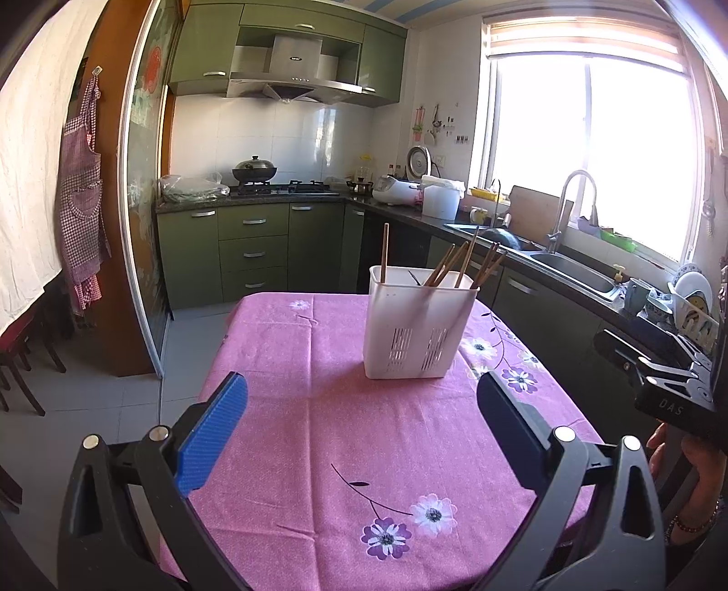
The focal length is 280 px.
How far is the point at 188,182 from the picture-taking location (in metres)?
1.418

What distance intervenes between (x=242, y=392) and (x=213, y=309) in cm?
199.4

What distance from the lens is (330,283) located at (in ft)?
7.049

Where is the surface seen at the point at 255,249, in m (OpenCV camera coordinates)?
(-0.694, -0.319, 1.730)

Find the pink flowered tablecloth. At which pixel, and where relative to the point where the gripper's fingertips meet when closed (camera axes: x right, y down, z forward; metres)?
(319,432), offset (-0.050, 0.127, 0.176)

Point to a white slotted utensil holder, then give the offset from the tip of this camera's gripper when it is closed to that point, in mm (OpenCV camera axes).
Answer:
(419, 328), offset (77, 5, 234)

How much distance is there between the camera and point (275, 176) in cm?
205.2

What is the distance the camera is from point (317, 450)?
11.15 inches

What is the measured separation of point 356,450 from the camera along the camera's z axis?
28.9 centimetres

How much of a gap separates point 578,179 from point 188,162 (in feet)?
8.375

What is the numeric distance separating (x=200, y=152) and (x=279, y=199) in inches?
33.33

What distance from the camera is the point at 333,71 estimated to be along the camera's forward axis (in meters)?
1.808

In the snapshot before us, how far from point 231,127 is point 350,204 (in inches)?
45.34

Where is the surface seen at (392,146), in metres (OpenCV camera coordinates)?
(0.259, -1.238, 2.045)

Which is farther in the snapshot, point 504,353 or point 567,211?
point 567,211

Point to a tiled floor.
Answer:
(91, 409)

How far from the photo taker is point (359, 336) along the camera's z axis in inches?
19.92

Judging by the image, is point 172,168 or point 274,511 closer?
point 274,511

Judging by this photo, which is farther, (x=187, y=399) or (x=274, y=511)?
(x=187, y=399)

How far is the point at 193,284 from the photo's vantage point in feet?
5.293
